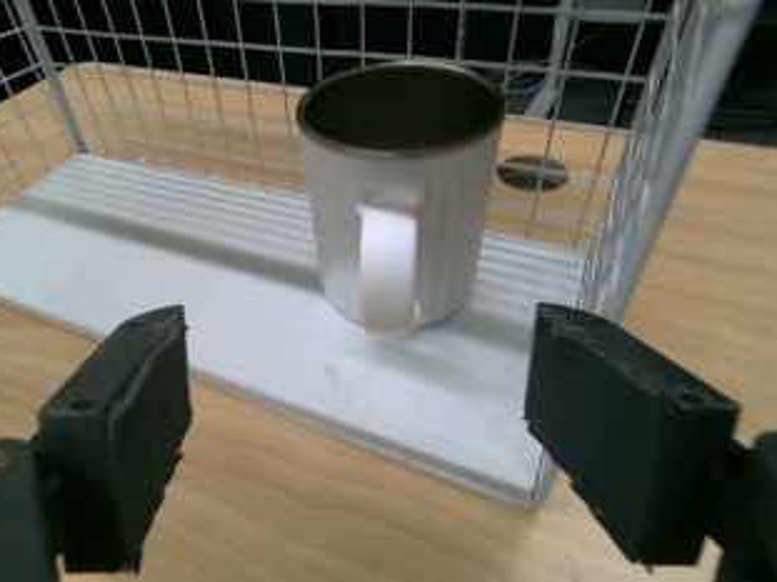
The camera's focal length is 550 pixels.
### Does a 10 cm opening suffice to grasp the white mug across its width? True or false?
true

